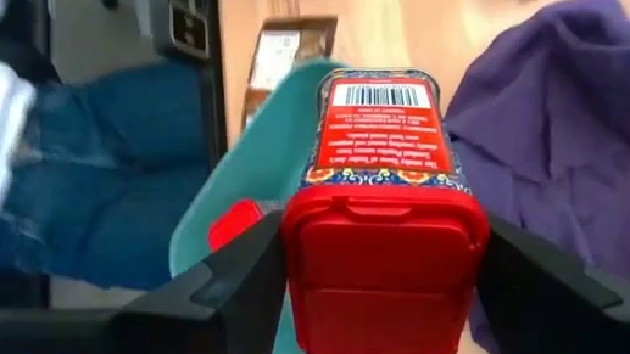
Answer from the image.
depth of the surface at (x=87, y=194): 0.678 m
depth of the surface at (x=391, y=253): 0.084 m
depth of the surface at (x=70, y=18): 1.845 m
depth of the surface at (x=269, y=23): 0.379 m
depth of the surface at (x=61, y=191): 0.669 m
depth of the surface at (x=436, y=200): 0.079 m
